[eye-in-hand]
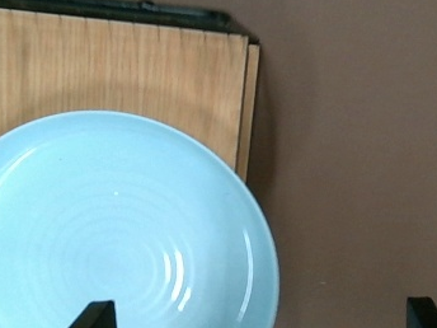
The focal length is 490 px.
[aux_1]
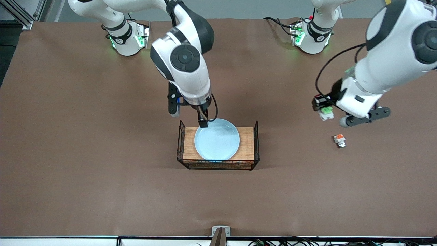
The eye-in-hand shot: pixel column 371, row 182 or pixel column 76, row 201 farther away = pixel column 371, row 182
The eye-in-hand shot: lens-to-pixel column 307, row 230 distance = 44.7cm
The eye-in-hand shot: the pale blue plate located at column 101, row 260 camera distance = 28.4cm
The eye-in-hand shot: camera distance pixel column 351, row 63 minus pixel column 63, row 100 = 13.6cm
